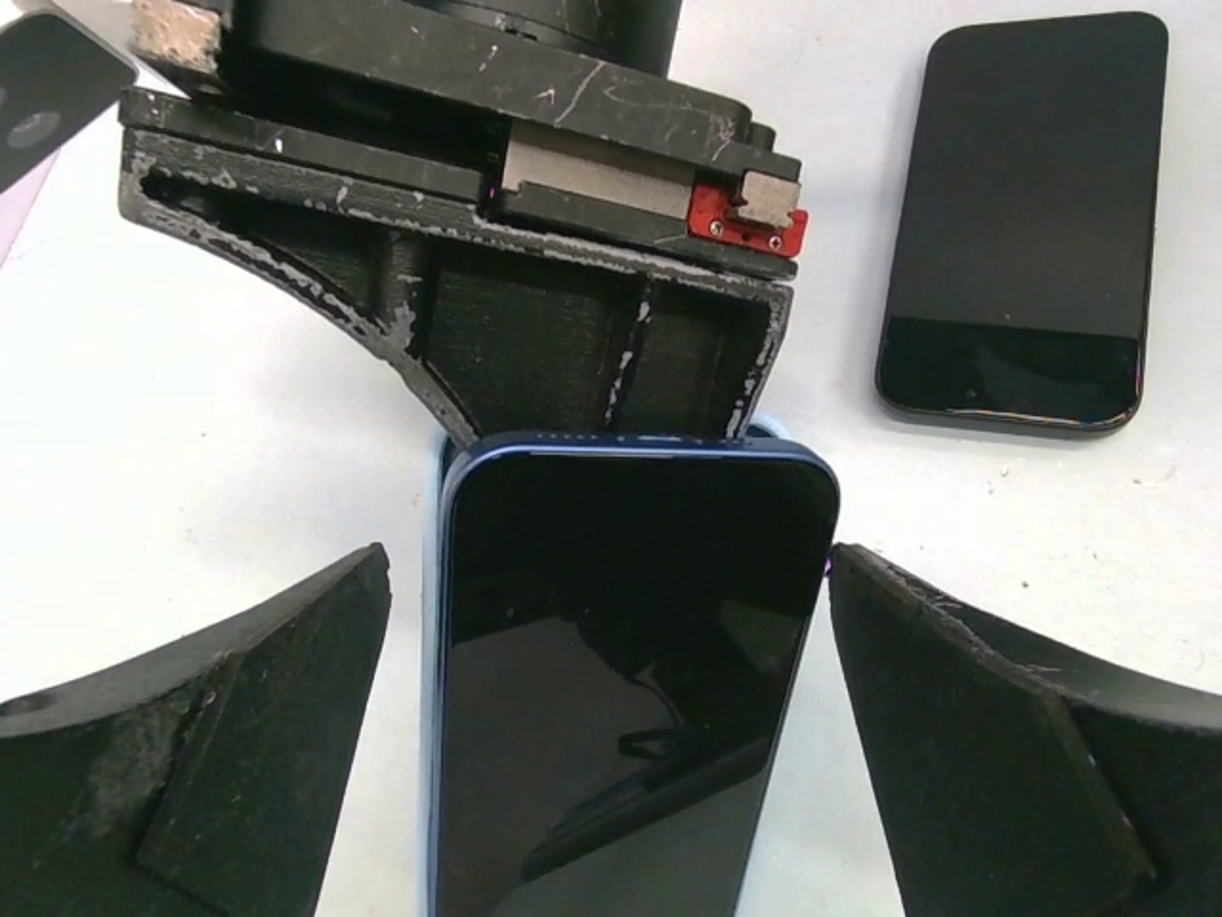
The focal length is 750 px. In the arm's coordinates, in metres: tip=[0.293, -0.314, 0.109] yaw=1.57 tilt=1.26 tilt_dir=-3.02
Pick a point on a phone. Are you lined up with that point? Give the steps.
Phone: at (1024, 247)
Going straight down, the gripper lands at: (608, 552)
Error right in the picture ≈ 0.103 m
Error up in the picture ≈ 0.107 m
Picture right, in the arm's axes = (cos(yaw), sin(yaw)) = (cos(1.57), sin(1.57)) = (0.001, 1.000)
Picture up, in the arm's axes = (-sin(yaw), cos(yaw)) = (-1.000, 0.001)
Move = error right × picture right + error up × picture up = 0.103 × (0.001, 1.000) + 0.107 × (-1.000, 0.001) = (-0.107, 0.103) m
Goal = tip + move = (0.293, -0.314) + (-0.107, 0.103) = (0.186, -0.211) m
Length of the move = √((-0.107)² + 0.103²) = 0.149 m
Lined up (within 0.02 m)? 0.149 ≥ 0.02, so no
